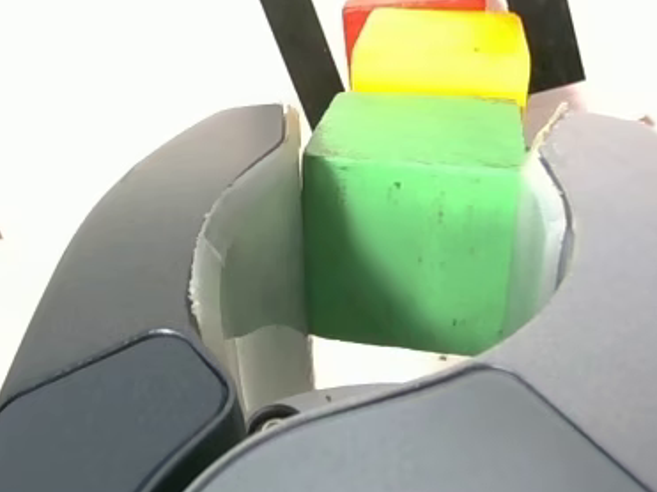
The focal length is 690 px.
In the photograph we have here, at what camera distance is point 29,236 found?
31.1 centimetres

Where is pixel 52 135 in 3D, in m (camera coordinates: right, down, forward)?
(-0.115, -0.046, 0.279)

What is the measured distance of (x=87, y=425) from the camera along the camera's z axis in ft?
0.222

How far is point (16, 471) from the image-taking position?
0.065 m

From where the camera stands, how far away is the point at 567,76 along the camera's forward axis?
0.228 m

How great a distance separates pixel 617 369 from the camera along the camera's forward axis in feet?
0.206

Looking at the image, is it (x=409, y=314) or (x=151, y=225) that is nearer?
(x=151, y=225)

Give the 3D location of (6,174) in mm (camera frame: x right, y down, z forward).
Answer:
(-141, -31, 295)

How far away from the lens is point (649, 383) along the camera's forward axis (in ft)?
0.201

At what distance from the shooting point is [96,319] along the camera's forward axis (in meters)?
0.078

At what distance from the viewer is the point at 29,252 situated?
0.316 meters

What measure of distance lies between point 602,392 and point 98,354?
0.049 meters

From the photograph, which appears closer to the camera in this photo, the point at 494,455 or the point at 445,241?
the point at 494,455

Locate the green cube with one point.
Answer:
[413, 215]

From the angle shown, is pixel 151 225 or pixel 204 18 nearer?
pixel 151 225

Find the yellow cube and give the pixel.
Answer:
(441, 57)

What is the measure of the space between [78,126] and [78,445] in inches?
9.16

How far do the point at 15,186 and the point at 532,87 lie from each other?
0.718 ft
